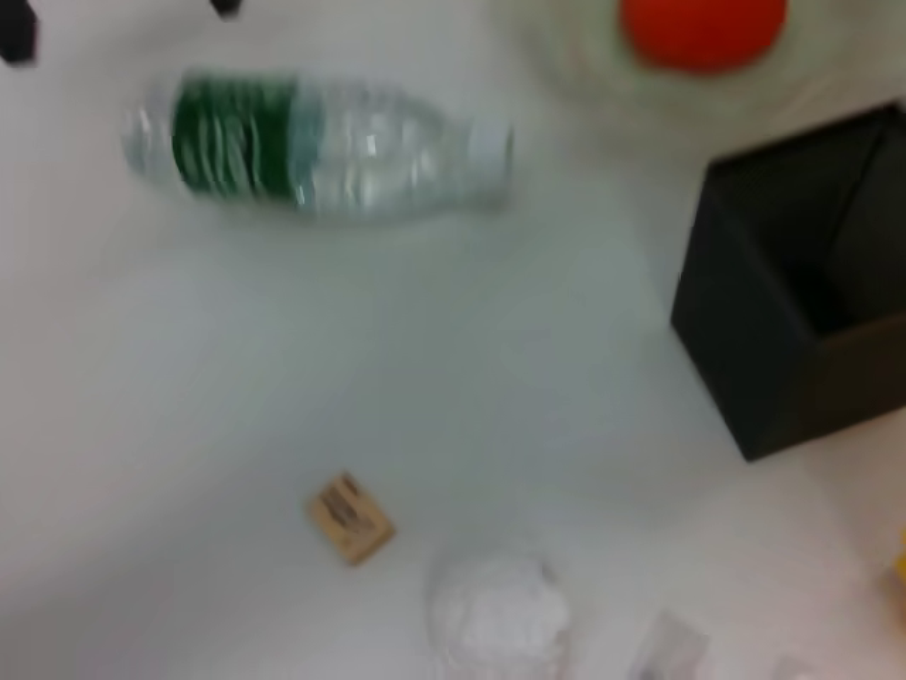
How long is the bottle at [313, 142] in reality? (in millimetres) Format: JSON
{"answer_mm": 198}

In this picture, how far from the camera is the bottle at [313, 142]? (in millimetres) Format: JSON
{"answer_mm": 419}

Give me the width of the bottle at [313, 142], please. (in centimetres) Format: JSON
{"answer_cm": 7.1}

